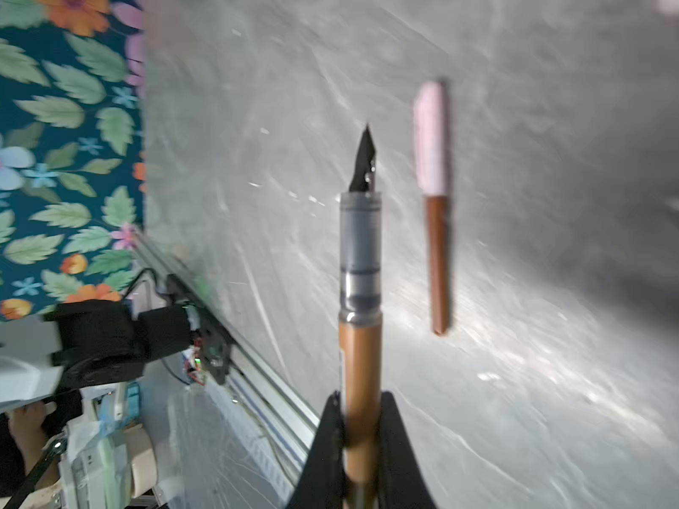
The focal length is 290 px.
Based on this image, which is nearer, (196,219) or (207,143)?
(207,143)

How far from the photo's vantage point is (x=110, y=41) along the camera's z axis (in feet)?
1.673

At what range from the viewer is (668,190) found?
106 millimetres

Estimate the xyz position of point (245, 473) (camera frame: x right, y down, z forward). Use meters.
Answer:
(-0.118, 0.260, 0.379)

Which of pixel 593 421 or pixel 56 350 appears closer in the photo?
pixel 593 421

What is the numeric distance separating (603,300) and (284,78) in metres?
0.273

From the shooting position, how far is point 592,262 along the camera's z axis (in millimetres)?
126

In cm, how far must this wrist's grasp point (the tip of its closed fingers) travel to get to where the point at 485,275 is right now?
10.7

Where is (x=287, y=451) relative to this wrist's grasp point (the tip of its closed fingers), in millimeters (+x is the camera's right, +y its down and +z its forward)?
(-58, 145, 213)

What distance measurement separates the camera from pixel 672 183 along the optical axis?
0.106 metres

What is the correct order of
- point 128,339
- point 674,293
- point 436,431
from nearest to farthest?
point 674,293 → point 436,431 → point 128,339

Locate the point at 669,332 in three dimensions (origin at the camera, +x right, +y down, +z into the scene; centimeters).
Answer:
(13.9, 3.1, 11.1)

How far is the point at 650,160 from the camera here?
10.9cm

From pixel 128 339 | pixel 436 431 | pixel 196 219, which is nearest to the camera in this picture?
pixel 436 431

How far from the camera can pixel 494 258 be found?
15.4 cm

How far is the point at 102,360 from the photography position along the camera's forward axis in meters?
0.335

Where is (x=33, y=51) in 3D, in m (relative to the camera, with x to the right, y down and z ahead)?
(-0.470, -0.294, 0.464)

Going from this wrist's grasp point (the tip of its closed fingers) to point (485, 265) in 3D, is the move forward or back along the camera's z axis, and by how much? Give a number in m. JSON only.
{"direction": "forward", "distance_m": 0.062}

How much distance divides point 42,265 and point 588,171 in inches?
31.21

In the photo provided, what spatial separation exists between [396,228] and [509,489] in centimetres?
16.0

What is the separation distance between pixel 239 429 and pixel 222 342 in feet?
0.347

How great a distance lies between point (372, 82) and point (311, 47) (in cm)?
7.3

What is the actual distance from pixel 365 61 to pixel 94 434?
96.4 cm

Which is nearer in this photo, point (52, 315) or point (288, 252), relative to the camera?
point (288, 252)

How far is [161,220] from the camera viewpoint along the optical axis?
1.688 feet

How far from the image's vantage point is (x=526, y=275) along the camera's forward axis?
145mm

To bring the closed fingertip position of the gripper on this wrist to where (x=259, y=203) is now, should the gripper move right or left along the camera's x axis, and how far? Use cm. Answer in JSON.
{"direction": "left", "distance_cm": 8.7}
